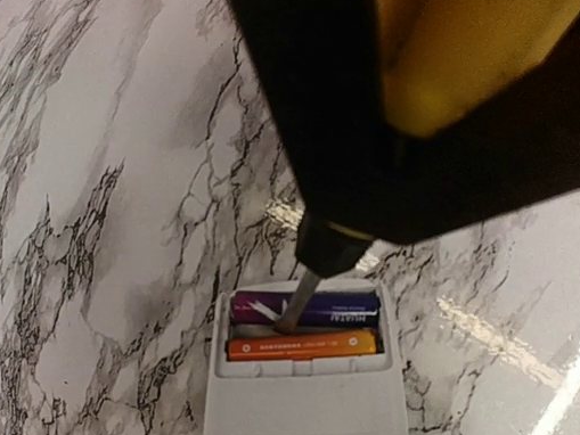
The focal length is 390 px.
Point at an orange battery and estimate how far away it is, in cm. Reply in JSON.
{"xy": [353, 342], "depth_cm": 11.0}
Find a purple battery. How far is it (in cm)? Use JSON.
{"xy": [356, 310], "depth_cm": 11.7}
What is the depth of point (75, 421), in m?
0.16
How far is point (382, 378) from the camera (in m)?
0.10
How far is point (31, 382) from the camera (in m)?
0.17
